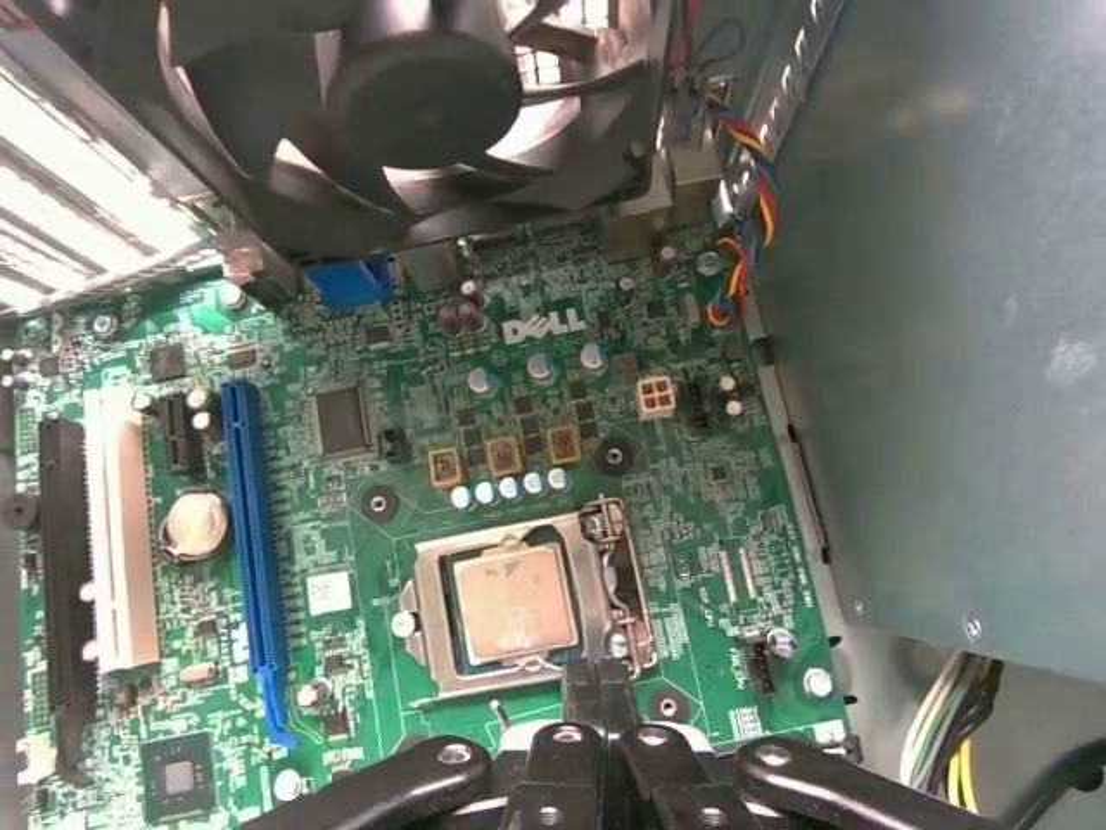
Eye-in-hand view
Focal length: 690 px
In the camera image, is the green motherboard at [386, 433] up or down from the CPU socket?
up
I'm curious, is the CPU socket wider than 6 cm? Yes or no?
no
